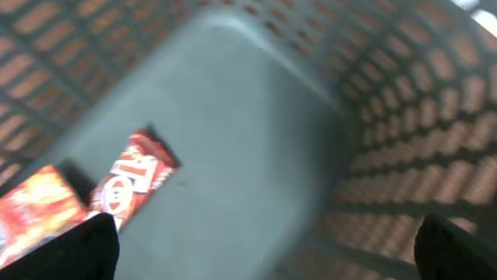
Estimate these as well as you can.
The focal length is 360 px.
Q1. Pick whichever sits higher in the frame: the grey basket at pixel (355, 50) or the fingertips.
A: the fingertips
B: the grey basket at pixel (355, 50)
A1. B: the grey basket at pixel (355, 50)

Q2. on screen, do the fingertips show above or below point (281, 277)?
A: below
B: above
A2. B: above

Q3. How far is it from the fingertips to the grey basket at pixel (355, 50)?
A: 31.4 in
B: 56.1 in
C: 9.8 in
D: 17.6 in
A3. C: 9.8 in

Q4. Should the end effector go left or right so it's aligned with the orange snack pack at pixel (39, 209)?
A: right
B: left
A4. B: left

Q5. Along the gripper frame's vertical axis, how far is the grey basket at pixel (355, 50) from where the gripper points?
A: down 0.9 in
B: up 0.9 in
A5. A: down 0.9 in

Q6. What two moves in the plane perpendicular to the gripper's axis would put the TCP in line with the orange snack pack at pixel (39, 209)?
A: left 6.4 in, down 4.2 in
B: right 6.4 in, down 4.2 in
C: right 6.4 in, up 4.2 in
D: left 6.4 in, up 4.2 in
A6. A: left 6.4 in, down 4.2 in

